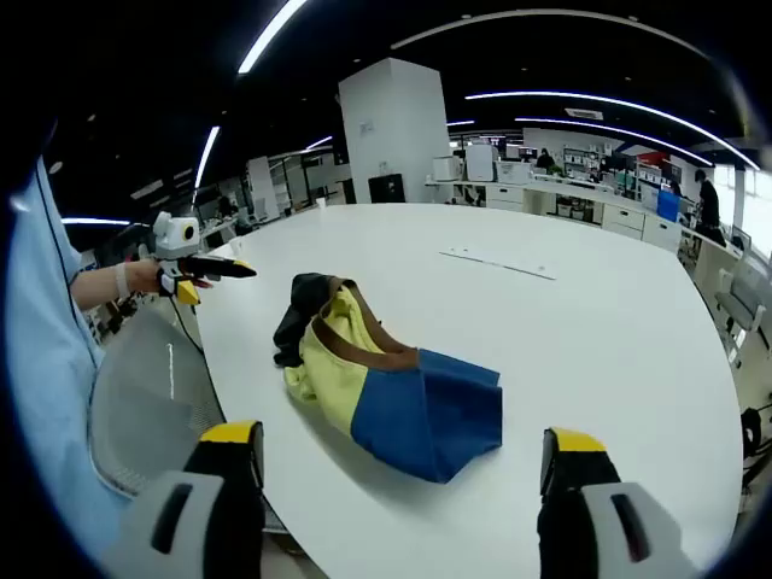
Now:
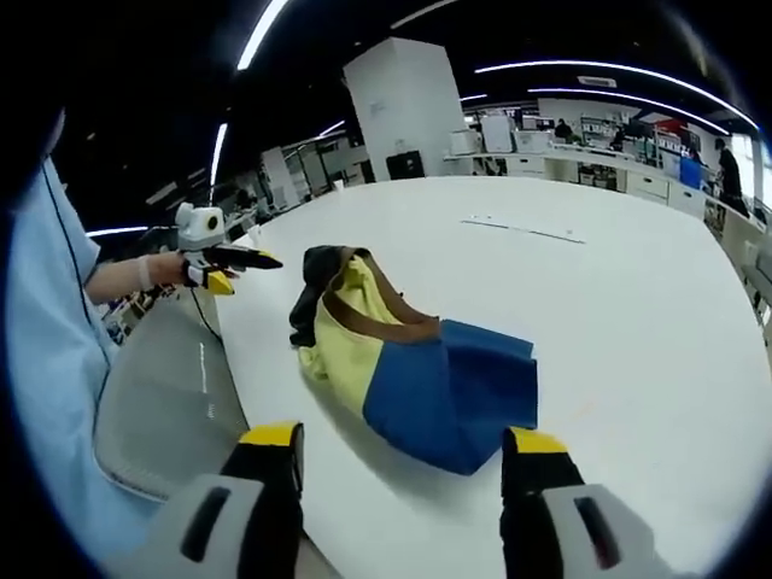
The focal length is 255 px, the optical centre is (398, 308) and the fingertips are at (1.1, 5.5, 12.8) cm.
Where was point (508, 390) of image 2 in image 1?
[477, 414]
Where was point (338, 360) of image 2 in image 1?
[326, 383]
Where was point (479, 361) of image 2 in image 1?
[452, 388]
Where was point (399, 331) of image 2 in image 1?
[382, 359]
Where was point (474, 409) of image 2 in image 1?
[448, 430]
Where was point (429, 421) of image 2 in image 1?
[409, 441]
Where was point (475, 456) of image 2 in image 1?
[449, 470]
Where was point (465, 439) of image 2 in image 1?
[440, 457]
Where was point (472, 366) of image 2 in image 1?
[446, 393]
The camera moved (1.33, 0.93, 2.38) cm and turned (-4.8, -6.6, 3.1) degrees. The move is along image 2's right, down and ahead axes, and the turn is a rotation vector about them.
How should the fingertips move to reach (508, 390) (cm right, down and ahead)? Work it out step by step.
In image 1: (477, 414)
Lens distortion: small
Corrected for the turn = (477, 414) rotated by (4.8, 6.6, -3.1) degrees = (513, 389)
Parallax in x = 513 - 508 = 5 px, too small to triangulate
Depth ≈ 18.2 cm
Right of the camera ≈ 8.7 cm
Down from the camera ≈ 6.5 cm
From the fingertips = (right, down, depth) - fingertips = (8.7, 6.5, 18.2) - (1.1, 5.5, 12.8) = (7.6, 1.0, 5.4) cm
Is that point where the fingertips would close? no
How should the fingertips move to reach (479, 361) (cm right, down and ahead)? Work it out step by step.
In image 1: (452, 388)
Lens distortion: small
Corrected for the turn = (452, 388) rotated by (4.8, 6.6, -3.1) degrees = (486, 363)
Parallax in x = 486 - 479 = 7 px, too small to triangulate
Depth ≈ 19.2 cm
Right of the camera ≈ 6.4 cm
Down from the camera ≈ 4.2 cm
From the fingertips = (right, down, depth) - fingertips = (6.4, 4.2, 19.2) - (1.1, 5.5, 12.8) = (5.3, -1.3, 6.4) cm
Is that point where the fingertips would close? no
